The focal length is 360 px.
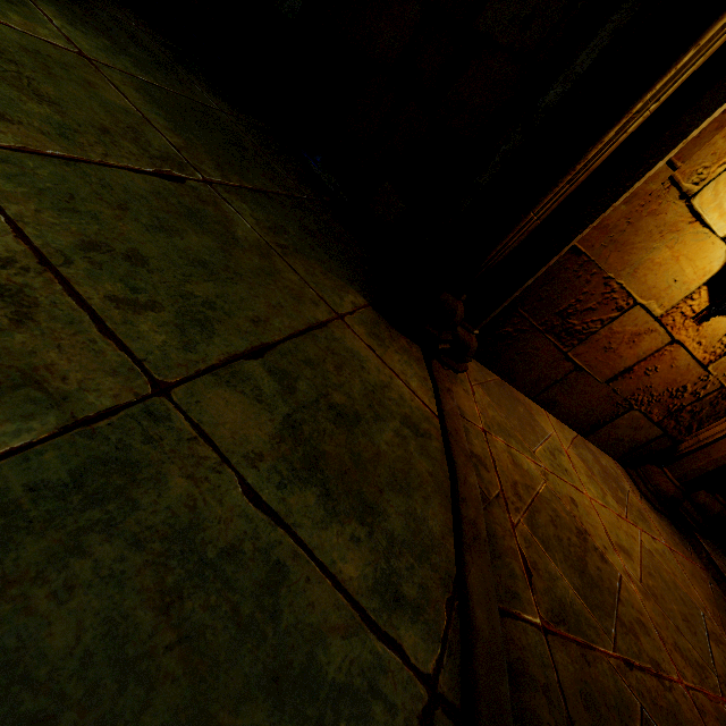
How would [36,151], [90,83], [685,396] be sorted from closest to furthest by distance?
1. [36,151]
2. [90,83]
3. [685,396]

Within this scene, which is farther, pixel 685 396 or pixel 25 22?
pixel 685 396

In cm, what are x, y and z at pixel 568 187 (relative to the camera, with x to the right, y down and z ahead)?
(118, -100, 207)

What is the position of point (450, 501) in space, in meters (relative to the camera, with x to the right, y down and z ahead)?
(0.38, 0.60, 1.56)

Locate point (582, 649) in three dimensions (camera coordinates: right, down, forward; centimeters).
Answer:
(95, 123, 156)

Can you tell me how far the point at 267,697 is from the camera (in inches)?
29.7

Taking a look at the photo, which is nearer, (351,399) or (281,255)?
(351,399)

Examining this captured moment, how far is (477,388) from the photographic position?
279 cm

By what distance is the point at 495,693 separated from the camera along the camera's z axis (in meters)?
1.05

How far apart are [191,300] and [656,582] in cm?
337

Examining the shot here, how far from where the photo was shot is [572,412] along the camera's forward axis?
3.50 metres

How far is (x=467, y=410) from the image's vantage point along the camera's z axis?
7.98ft

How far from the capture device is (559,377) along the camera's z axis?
3264 mm

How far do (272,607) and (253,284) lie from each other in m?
1.32

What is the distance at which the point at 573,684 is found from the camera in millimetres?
1398

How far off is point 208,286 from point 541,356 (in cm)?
275

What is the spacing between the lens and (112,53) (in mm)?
2500

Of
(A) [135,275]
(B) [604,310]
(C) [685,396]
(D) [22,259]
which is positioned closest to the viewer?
(D) [22,259]

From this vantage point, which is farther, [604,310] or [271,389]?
[604,310]

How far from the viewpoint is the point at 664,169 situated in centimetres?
228

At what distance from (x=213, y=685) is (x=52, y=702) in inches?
10.2

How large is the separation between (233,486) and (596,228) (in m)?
2.78

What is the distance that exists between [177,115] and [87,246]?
1.84 metres
